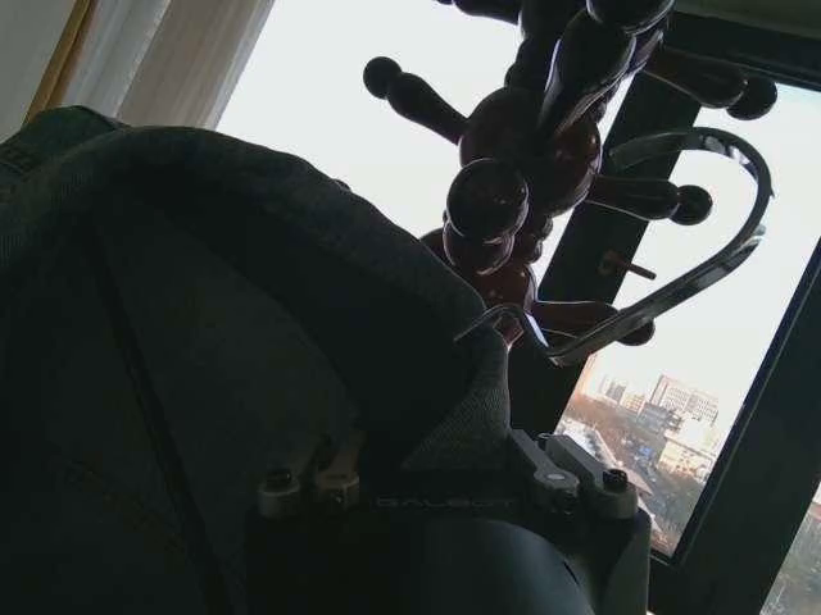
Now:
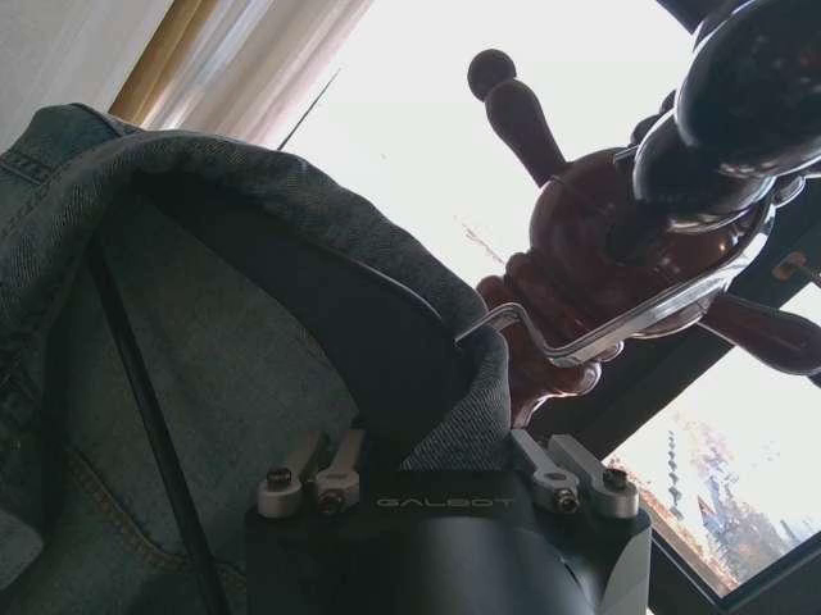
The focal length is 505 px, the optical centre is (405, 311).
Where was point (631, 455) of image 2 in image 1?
hidden
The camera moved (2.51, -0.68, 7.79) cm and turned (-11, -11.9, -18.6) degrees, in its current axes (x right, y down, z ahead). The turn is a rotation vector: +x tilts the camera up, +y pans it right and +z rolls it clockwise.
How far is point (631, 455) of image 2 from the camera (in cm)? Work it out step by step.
Match in image 1: hidden, so can't triangulate
Depth ≈ 111.6 cm
